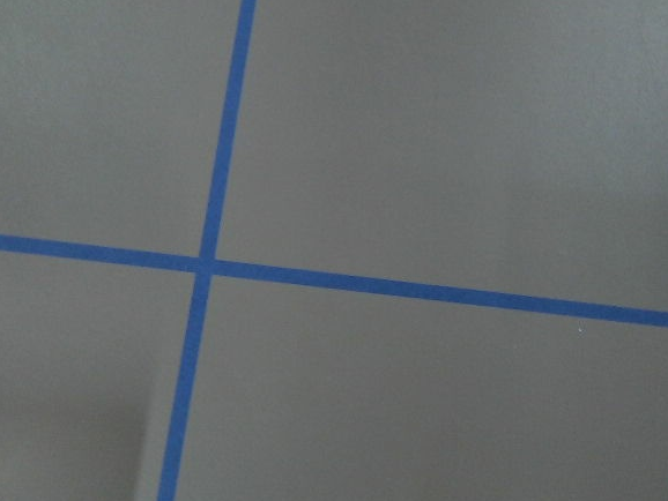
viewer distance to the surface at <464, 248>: 36 centimeters
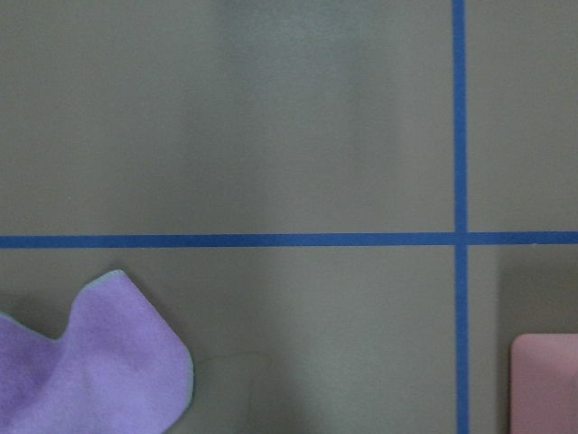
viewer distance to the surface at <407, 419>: 33 centimeters
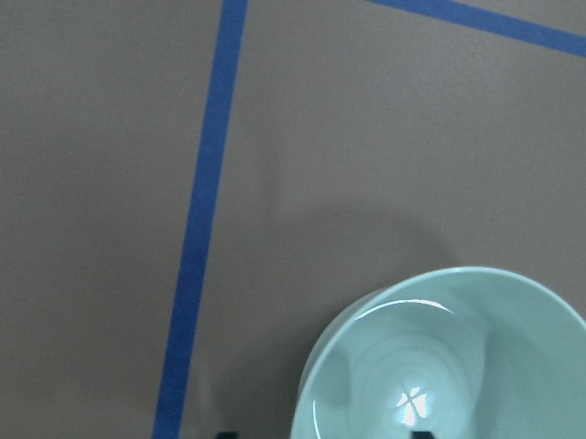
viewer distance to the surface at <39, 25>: 16 centimeters
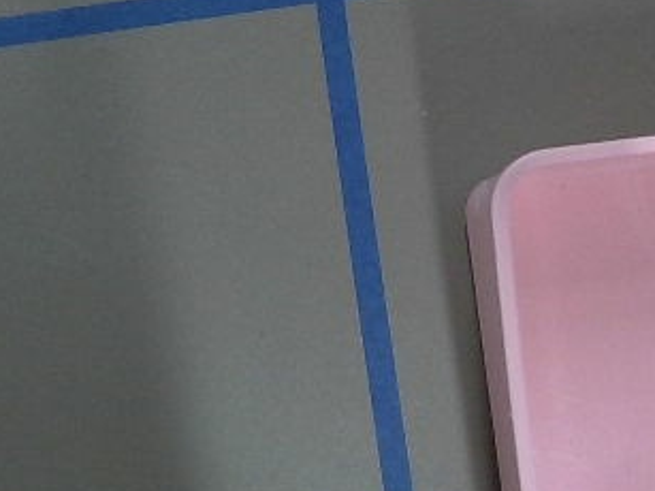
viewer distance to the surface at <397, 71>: 34 centimeters
